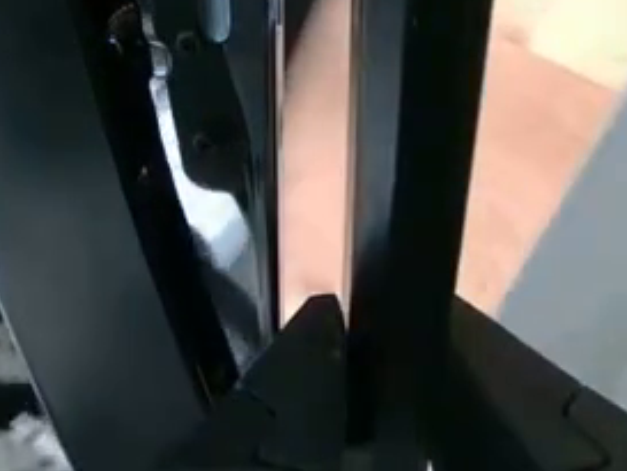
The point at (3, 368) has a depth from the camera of sixty centimetres.
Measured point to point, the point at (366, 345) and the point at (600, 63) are twenty-eight centimetres apart.
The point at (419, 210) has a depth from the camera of seven centimetres.
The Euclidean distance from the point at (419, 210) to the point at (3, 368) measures sixty centimetres.
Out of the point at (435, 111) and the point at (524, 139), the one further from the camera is the point at (524, 139).
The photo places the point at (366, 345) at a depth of eight centimetres.
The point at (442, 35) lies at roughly six centimetres from the camera.
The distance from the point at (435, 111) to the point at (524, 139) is thirty centimetres.
